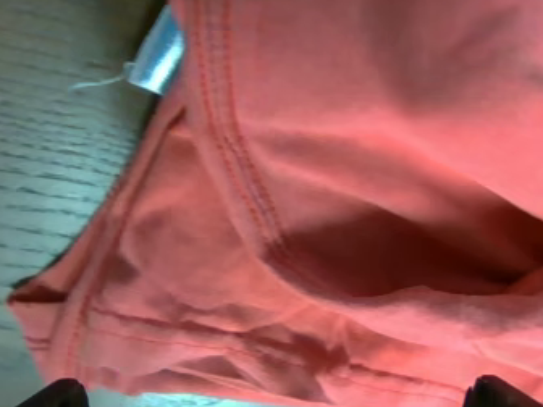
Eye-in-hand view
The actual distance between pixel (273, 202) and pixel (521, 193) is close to 8.0 centimetres.
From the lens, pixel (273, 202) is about 16.3 centimetres away.
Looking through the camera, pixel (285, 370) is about 19.1 centimetres away.
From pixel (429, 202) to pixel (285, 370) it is 8.0 centimetres.
